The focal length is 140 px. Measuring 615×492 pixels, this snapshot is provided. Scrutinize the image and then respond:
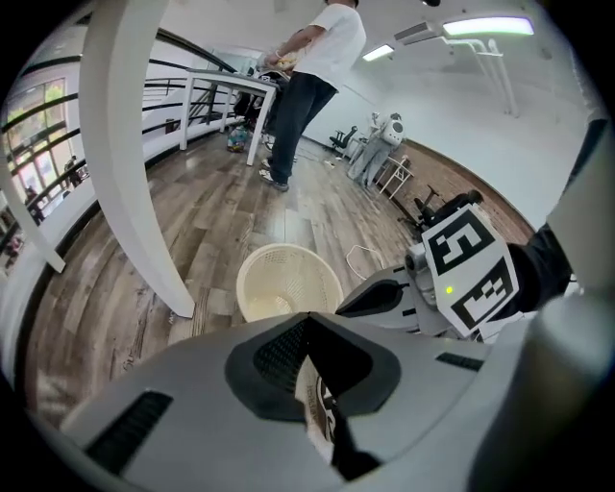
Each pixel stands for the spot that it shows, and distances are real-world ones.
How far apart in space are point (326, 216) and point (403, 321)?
111.5 cm

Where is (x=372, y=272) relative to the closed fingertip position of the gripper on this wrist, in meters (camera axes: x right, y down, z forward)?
(0.447, 0.148, 0.836)

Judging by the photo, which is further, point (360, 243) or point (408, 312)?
point (360, 243)

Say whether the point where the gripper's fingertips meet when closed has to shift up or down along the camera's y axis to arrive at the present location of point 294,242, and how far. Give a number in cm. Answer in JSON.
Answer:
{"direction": "up", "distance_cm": 5.8}

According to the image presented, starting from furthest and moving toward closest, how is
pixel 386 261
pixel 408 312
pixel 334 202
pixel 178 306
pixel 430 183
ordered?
1. pixel 430 183
2. pixel 334 202
3. pixel 386 261
4. pixel 178 306
5. pixel 408 312

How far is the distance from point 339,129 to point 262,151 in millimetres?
3856

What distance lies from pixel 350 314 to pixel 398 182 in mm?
3848

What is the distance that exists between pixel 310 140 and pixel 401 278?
5.529 metres

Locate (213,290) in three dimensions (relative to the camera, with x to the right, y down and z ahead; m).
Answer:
(-0.345, 0.175, 0.468)

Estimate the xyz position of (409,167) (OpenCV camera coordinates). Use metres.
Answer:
(2.399, -1.773, 2.730)

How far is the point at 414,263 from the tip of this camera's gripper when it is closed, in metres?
0.108

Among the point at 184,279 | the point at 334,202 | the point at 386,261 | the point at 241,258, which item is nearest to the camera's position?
the point at 184,279

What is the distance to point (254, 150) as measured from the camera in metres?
1.171

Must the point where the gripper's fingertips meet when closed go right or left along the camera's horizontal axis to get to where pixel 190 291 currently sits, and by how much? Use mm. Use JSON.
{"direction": "left", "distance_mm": 425}

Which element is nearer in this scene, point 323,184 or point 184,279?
point 184,279

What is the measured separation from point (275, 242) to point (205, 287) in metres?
0.402

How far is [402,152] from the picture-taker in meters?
2.926

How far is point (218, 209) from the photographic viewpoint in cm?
73.2

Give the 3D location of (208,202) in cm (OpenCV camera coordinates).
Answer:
(-57.7, -24.1, 73.3)

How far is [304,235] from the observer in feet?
2.946

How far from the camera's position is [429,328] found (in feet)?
0.301

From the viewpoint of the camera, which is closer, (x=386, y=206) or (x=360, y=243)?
(x=360, y=243)

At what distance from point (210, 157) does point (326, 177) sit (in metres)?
1.508

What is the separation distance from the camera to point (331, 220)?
1177 millimetres

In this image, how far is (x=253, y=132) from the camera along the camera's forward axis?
209.0 centimetres

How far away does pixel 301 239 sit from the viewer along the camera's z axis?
86.3 centimetres

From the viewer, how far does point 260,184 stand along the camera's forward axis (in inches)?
43.03
